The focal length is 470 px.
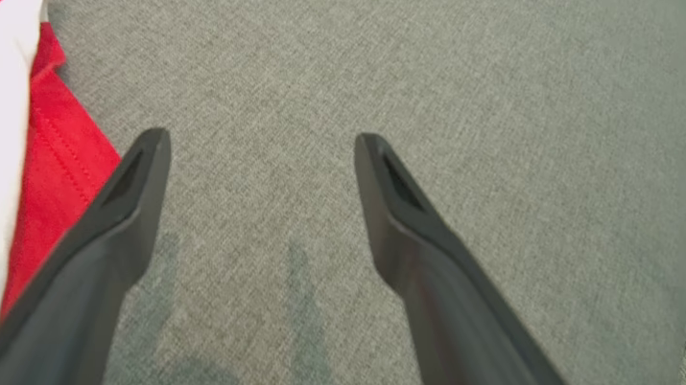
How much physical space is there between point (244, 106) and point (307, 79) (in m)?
0.03

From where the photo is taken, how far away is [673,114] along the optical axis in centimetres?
26.8

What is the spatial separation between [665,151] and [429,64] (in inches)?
5.26

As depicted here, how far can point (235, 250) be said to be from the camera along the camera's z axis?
0.14m

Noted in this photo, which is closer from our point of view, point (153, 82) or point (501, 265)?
point (153, 82)

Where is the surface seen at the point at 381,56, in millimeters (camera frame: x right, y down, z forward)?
(15, -55, 188)

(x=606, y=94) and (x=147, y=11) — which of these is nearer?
(x=147, y=11)

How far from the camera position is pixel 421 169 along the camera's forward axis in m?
0.18

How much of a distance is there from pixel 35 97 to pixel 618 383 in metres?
0.22

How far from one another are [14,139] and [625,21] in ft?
1.01

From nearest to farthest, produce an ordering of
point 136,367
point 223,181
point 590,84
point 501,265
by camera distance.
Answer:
1. point 136,367
2. point 223,181
3. point 501,265
4. point 590,84

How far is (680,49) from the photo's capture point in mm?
297

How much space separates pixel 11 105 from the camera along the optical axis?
11.5 cm

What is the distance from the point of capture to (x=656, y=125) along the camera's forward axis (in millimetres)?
256

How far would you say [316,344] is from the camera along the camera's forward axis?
0.14 m

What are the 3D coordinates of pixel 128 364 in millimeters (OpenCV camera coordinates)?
(-54, 44, 117)

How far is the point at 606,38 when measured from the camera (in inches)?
10.39

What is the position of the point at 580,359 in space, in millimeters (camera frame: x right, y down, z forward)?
(79, 56, 185)

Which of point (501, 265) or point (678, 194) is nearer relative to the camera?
point (501, 265)

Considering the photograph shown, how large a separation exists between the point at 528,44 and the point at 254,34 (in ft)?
0.44

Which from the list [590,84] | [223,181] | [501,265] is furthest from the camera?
[590,84]

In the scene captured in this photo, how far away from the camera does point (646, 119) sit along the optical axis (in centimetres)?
25.4

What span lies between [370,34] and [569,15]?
12.7 cm
